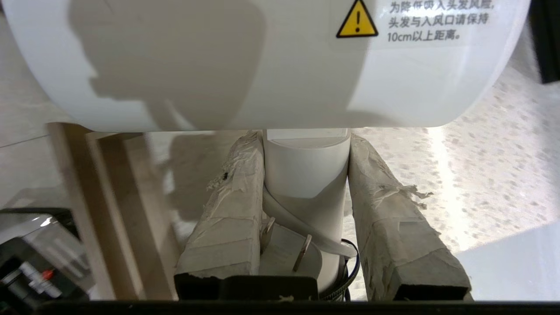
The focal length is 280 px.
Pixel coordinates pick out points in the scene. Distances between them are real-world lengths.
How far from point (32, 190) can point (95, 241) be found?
2.047 ft

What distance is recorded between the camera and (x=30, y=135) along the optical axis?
0.950 metres

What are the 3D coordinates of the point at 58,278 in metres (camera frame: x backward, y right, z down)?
(-0.750, -0.598, 0.319)

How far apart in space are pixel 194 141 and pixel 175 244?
0.284 meters

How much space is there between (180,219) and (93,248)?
22.4 centimetres

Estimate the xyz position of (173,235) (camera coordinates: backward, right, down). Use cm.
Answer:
(-76.2, -29.6, 20.6)

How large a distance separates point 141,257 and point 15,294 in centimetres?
36.6

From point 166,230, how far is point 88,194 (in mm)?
233

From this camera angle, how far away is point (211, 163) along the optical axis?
758 millimetres

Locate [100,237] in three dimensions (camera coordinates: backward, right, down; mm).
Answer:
(-579, -374, 163)

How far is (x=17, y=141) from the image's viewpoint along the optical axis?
0.948 metres

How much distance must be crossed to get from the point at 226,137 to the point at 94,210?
1.120 ft

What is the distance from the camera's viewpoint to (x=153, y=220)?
29.85 inches

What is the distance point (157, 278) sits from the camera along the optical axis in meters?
0.729

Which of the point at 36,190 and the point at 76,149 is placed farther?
the point at 36,190

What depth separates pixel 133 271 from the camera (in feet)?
2.111

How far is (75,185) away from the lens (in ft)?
1.827

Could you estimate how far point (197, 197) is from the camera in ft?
2.494

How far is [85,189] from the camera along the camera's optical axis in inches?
22.80
